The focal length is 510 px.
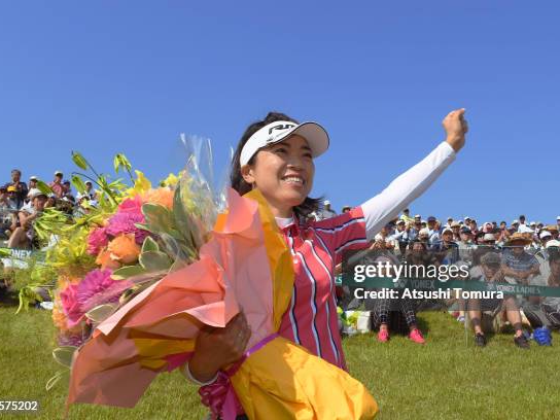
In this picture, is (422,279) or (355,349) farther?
(422,279)

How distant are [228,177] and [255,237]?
260mm

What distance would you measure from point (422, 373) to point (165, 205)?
5981 millimetres

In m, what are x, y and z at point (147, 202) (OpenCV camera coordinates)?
(-0.46, -0.03, 1.77)

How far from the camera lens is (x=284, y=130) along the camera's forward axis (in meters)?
2.28

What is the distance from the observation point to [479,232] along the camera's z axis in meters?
16.3

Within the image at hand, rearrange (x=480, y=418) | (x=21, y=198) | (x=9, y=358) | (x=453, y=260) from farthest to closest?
(x=21, y=198), (x=453, y=260), (x=9, y=358), (x=480, y=418)

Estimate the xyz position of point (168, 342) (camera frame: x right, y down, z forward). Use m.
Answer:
(-0.37, 0.44, 1.69)

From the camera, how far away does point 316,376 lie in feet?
5.44

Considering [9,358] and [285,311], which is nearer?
[285,311]

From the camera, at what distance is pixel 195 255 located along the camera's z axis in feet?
5.65

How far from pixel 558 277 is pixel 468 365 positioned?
13.4 ft

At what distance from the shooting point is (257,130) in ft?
8.49

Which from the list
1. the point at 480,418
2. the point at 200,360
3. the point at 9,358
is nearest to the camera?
the point at 200,360

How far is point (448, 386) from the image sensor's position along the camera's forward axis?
20.3 ft

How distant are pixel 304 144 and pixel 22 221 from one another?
768 centimetres

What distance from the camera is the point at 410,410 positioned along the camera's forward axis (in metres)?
5.29

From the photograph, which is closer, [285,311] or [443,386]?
[285,311]

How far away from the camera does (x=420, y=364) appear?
7.26 metres

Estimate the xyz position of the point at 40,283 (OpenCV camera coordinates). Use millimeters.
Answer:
(-951, 293, 2023)

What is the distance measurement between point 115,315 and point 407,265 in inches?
357

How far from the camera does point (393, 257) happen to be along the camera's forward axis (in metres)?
10.0

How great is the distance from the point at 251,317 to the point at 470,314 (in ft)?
28.5
